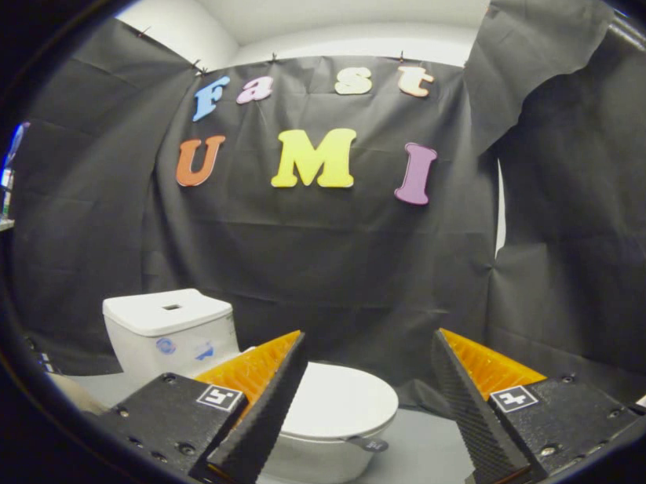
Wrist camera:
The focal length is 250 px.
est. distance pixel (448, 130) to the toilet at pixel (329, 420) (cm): 133.8
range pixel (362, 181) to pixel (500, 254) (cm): 67.6
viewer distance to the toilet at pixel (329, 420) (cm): 40.3
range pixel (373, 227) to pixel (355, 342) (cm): 62.8
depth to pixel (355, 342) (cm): 110.9
